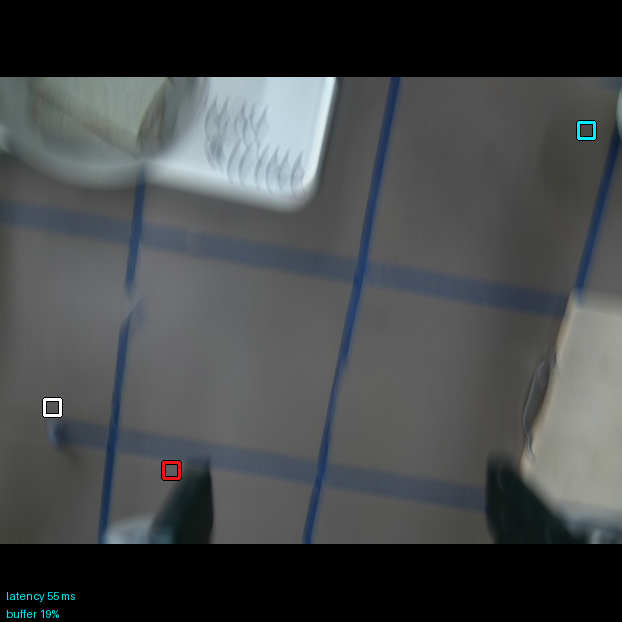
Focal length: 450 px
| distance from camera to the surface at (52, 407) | 51.1 centimetres. |
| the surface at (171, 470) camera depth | 52.4 centimetres. |
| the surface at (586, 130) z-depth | 46.0 centimetres. |
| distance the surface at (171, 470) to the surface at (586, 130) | 58.6 centimetres. |
